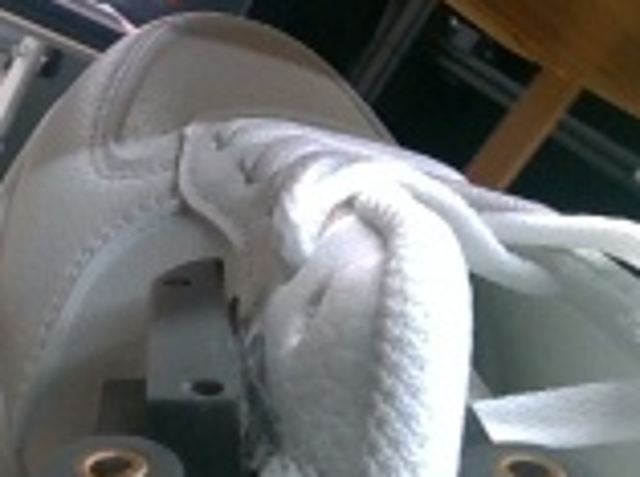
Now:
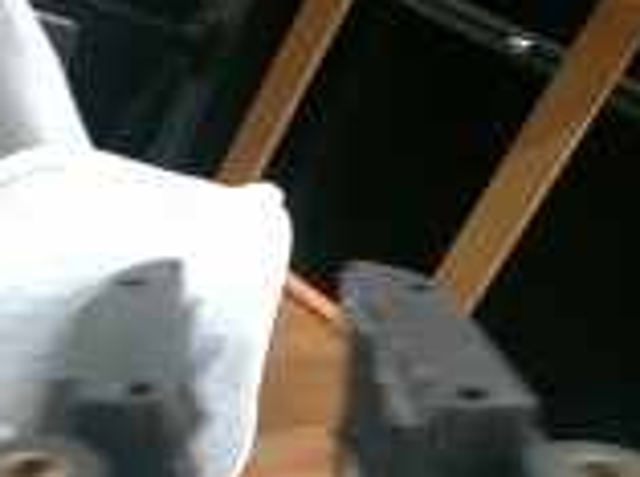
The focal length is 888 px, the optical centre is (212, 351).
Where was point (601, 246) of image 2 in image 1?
out of view
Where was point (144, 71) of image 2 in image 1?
hidden
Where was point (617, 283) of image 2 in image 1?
out of view
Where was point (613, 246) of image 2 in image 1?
out of view
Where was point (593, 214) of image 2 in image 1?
out of view
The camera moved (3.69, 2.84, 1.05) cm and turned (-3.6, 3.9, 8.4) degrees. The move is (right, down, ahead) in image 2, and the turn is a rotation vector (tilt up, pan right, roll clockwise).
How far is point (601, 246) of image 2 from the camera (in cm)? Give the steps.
In image 1: out of view, so can't triangulate
Depth ≈ 114.1 cm
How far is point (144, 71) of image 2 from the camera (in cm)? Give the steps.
In image 1: hidden, so can't triangulate
Depth ≈ 146.3 cm
